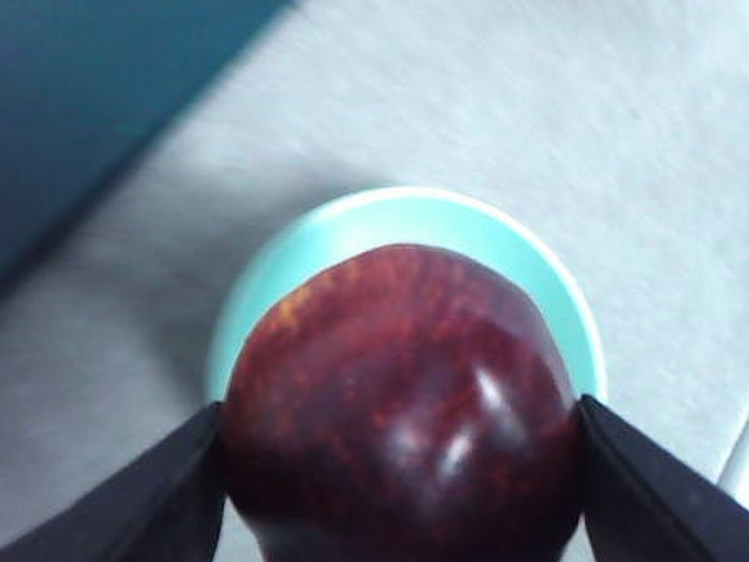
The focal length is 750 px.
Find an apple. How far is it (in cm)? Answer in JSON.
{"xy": [401, 428], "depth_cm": 10.2}
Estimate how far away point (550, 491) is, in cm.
10.5
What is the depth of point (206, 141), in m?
0.293
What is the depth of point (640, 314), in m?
0.312
